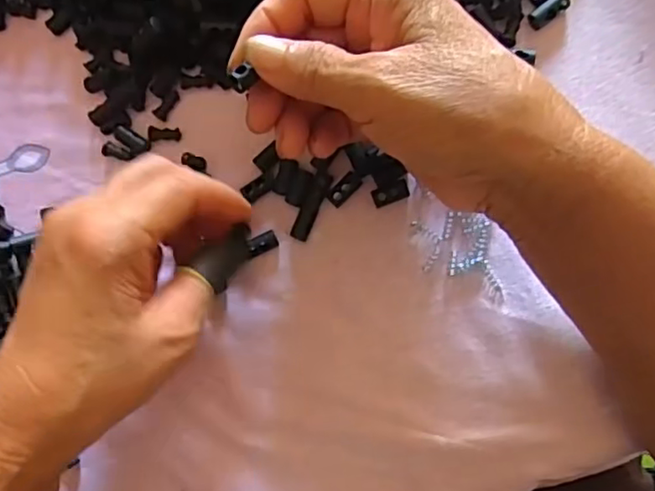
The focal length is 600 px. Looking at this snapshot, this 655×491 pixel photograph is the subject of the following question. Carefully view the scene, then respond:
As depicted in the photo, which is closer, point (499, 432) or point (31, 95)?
point (499, 432)

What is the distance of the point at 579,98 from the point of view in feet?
0.982

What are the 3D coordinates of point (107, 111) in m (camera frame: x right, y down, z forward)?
(-0.117, -0.070, 0.324)

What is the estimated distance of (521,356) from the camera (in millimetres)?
289

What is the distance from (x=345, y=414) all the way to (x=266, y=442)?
4.4 centimetres

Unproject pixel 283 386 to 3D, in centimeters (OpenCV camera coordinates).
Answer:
(-2.3, 7.3, 30.2)

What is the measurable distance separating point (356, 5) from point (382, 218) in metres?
0.104

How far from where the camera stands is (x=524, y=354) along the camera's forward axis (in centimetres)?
28.9

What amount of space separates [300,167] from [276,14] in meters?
0.081

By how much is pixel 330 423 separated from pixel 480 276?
0.342 ft

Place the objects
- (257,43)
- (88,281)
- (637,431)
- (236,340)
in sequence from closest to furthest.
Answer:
(88,281), (257,43), (637,431), (236,340)

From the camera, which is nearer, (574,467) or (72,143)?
(574,467)

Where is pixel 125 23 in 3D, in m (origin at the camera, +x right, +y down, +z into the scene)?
(-0.103, -0.112, 0.316)

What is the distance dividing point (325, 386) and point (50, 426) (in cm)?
13.2

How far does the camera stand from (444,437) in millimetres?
287

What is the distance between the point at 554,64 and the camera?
303mm

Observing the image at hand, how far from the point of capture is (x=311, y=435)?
0.977 ft

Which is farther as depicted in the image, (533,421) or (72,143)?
(72,143)

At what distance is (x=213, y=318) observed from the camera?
311mm

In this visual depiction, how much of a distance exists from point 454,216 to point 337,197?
0.059 m

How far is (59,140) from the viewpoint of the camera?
1.095 feet

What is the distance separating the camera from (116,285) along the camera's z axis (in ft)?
0.722

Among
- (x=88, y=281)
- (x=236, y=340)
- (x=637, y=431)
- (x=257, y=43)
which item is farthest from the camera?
(x=236, y=340)
